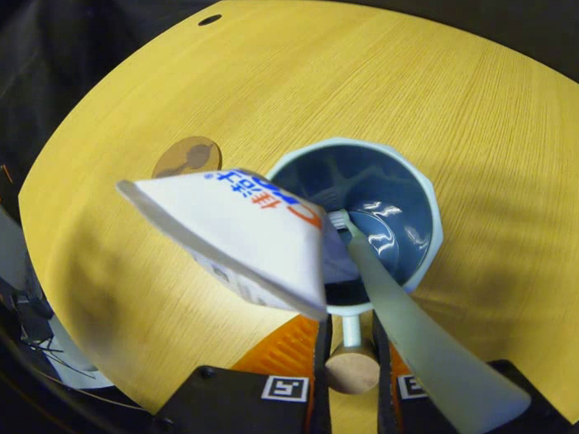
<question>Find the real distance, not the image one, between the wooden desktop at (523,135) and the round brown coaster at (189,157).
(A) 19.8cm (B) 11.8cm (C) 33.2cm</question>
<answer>(C) 33.2cm</answer>
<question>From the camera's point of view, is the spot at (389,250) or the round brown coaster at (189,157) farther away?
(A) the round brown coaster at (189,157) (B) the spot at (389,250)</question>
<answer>(A) the round brown coaster at (189,157)</answer>
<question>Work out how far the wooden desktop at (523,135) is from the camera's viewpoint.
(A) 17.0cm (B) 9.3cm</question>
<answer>(A) 17.0cm</answer>
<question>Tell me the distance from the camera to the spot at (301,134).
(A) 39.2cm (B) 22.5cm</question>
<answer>(B) 22.5cm</answer>
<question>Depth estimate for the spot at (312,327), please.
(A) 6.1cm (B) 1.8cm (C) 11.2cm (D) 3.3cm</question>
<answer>(C) 11.2cm</answer>
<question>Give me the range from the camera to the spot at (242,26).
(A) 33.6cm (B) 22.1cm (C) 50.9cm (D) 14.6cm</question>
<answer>(A) 33.6cm</answer>
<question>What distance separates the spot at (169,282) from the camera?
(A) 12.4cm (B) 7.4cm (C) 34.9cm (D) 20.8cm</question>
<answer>(D) 20.8cm</answer>
